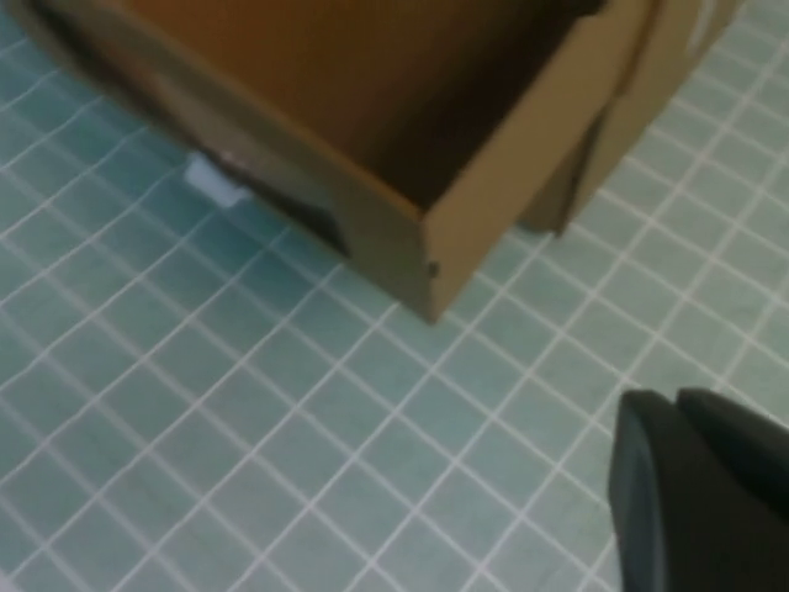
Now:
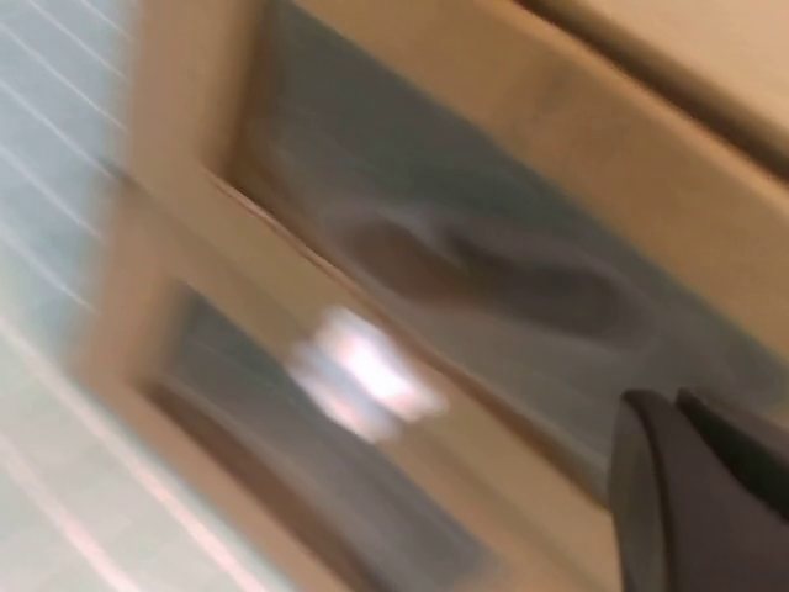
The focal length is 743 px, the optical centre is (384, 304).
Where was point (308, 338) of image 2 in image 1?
out of view
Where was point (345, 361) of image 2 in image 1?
out of view
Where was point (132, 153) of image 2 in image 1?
out of view
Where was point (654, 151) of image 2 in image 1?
out of view
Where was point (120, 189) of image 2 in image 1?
out of view
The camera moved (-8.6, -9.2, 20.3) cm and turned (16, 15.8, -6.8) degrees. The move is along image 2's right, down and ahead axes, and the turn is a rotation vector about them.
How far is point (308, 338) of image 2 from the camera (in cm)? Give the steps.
In image 1: out of view, so can't triangulate
Depth by eye ≈ 27.9 cm
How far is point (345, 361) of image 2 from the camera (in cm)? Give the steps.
In image 1: out of view, so can't triangulate
Depth by eye ≈ 26.6 cm
